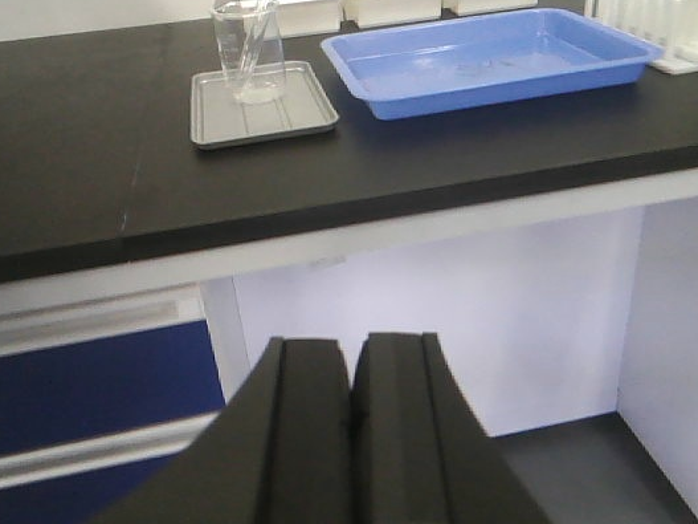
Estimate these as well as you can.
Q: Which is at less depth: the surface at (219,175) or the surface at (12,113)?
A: surface at (219,175)
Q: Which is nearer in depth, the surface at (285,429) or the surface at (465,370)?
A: surface at (285,429)
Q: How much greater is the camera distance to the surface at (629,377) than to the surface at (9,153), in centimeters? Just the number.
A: 51
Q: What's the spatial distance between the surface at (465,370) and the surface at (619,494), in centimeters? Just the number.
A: 31
